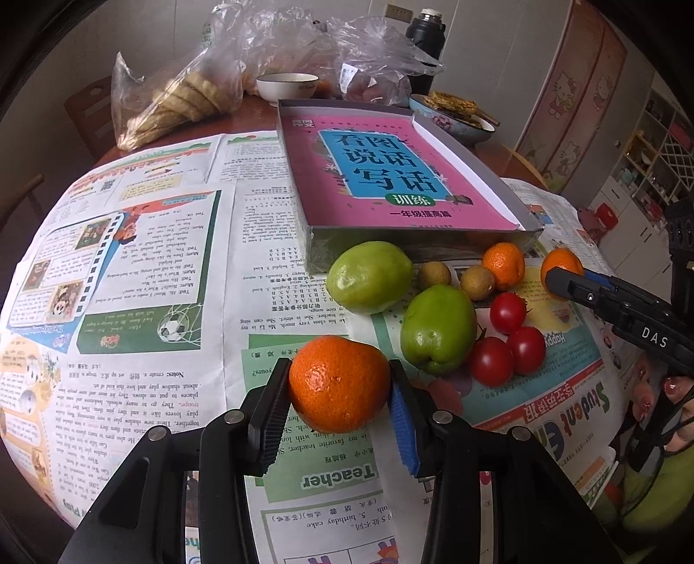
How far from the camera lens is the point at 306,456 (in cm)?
11.3

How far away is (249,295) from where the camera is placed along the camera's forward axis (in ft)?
0.53

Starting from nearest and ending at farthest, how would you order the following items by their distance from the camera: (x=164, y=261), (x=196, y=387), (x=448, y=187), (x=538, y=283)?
1. (x=196, y=387)
2. (x=164, y=261)
3. (x=538, y=283)
4. (x=448, y=187)

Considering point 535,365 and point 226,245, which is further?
point 226,245

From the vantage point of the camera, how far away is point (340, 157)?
261mm

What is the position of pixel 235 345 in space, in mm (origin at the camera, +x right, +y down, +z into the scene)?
(-59, 27, 140)

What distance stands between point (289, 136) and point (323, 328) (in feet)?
0.83

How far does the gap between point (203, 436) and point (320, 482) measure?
71 millimetres

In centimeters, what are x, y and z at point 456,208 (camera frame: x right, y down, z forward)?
(11.3, -8.7, 23.6)

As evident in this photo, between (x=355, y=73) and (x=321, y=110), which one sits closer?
(x=321, y=110)

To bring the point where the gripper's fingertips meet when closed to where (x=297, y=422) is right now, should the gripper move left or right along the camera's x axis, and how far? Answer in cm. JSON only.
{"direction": "left", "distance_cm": 2.2}

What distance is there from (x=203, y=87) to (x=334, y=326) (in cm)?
42.3

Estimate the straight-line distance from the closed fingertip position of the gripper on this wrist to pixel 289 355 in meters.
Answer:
0.03

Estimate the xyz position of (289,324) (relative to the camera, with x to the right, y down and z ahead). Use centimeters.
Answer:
(-3.0, 1.6, 15.3)

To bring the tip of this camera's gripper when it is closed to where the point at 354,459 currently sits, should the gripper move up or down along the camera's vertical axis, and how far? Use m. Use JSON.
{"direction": "down", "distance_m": 0.045}

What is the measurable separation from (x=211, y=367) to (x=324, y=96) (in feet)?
1.81

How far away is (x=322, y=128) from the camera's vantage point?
12.30 inches

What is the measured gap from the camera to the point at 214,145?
0.903ft

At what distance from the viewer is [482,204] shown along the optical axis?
0.835 ft

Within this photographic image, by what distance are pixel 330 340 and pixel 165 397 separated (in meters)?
0.10

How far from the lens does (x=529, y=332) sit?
5.64 inches

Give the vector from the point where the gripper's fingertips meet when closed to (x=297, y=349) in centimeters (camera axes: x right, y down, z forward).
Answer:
(-2.4, -0.6, 1.5)

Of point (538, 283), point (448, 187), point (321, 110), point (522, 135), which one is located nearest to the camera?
point (538, 283)

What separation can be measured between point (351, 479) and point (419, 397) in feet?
0.19

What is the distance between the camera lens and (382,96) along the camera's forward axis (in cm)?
39.8

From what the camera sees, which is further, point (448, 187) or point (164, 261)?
point (448, 187)

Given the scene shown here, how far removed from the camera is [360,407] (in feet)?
0.31
